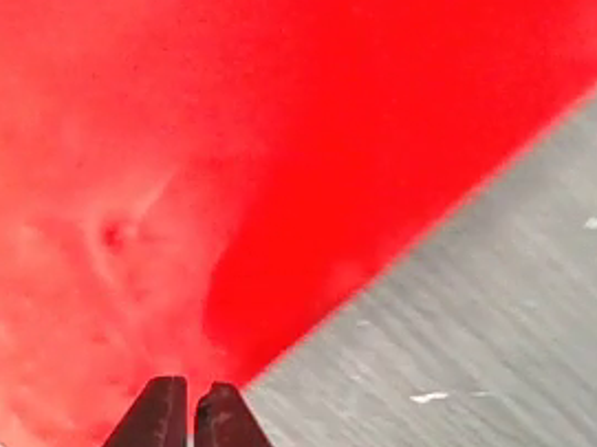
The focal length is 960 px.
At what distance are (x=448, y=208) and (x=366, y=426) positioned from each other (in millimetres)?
102

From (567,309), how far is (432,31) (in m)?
0.105

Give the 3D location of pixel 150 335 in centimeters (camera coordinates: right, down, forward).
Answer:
(-2.6, 2.0, 16.5)

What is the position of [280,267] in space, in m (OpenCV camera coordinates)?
(-0.003, 0.008, 0.161)

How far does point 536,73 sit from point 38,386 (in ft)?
0.327

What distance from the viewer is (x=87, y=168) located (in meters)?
0.159

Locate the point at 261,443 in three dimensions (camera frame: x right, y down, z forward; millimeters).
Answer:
(-5, 27, 114)

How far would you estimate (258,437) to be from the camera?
11.6 cm

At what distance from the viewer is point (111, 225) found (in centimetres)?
16.1

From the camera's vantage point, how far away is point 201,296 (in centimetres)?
16.3

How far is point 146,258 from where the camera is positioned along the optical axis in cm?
16.2

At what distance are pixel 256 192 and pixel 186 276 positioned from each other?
0.063 ft

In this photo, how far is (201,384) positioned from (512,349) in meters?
0.096

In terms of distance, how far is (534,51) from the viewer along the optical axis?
5.83 inches

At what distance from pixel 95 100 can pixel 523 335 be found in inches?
4.94

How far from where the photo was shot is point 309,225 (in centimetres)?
15.8

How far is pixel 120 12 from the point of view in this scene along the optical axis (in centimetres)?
15.2

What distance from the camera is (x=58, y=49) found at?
154 millimetres
